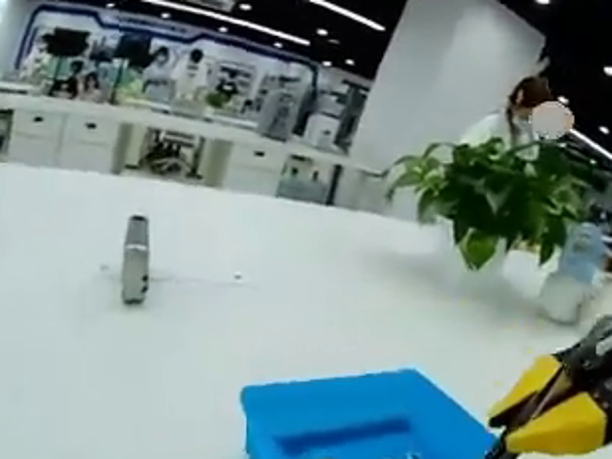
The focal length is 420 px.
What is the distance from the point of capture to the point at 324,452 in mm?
296

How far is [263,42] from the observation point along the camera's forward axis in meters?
5.196

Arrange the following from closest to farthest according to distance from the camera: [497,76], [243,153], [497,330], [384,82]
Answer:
[497,330]
[243,153]
[497,76]
[384,82]

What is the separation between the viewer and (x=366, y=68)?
4986 mm

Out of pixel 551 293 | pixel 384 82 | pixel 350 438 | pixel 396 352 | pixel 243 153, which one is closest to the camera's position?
pixel 350 438

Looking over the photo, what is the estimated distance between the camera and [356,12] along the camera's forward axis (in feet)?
14.704

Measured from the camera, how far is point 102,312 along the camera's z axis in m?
0.424

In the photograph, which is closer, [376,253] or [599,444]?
[599,444]

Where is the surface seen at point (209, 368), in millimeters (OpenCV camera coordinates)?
(-99, 126, 382)

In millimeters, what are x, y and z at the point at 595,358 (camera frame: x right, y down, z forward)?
(143, 67, 168)

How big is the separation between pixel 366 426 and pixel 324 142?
3.261 metres

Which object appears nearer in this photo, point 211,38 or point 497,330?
point 497,330

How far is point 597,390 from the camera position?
14.8 cm

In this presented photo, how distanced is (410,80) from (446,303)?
2943 mm

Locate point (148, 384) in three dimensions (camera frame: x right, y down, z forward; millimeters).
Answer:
(-149, 126, 337)

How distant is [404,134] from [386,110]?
15.82 inches

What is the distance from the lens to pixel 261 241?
0.782m

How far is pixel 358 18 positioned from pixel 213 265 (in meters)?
4.692

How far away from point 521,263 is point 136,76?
193.44 inches

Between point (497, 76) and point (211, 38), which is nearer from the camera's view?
point (497, 76)

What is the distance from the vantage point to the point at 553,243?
67.6cm

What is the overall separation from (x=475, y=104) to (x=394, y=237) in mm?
2445

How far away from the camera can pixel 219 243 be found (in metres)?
0.723
